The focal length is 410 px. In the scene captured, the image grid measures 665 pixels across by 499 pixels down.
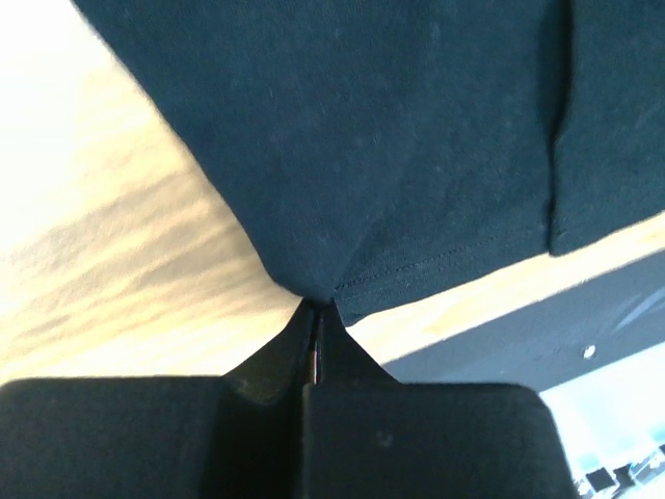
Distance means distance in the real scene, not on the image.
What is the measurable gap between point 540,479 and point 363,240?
115 millimetres

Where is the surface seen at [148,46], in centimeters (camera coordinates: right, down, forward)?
(-3.9, -4.4, 8.4)

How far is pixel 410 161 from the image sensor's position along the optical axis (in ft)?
0.408

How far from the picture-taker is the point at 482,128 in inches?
4.85

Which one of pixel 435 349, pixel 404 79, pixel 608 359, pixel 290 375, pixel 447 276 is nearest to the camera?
pixel 290 375

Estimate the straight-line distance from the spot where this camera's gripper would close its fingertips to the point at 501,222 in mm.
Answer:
75

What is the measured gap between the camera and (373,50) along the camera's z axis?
0.097 meters

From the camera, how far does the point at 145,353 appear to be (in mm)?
155

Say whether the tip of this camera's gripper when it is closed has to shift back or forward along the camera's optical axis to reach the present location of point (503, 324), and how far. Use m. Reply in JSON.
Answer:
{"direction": "forward", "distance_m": 0.066}

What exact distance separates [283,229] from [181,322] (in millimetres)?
56

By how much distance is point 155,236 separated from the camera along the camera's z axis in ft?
0.391

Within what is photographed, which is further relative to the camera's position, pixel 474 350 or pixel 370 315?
pixel 474 350

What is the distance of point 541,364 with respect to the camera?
267 mm

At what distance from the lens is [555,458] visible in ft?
0.098

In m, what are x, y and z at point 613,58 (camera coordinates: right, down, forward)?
(0.080, -0.057, 0.116)

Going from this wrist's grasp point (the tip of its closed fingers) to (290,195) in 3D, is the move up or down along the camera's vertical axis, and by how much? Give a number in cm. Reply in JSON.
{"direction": "up", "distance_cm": 3.4}

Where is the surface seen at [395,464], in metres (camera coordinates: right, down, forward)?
(0.004, 0.015, 0.030)

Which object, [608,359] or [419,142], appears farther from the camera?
[608,359]

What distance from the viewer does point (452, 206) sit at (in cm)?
14.3

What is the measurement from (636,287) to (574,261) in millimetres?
67

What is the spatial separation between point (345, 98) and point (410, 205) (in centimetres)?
4.7

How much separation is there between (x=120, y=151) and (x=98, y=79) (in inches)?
0.68

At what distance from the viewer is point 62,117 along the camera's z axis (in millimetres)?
91

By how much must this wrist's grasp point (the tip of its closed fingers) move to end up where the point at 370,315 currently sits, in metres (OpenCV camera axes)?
(0.021, 0.010, 0.027)

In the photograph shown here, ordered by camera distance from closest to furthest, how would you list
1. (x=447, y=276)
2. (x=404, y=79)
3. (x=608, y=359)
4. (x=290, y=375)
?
(x=290, y=375) < (x=404, y=79) < (x=447, y=276) < (x=608, y=359)

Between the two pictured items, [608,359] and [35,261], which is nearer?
[35,261]

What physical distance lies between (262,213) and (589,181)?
121mm
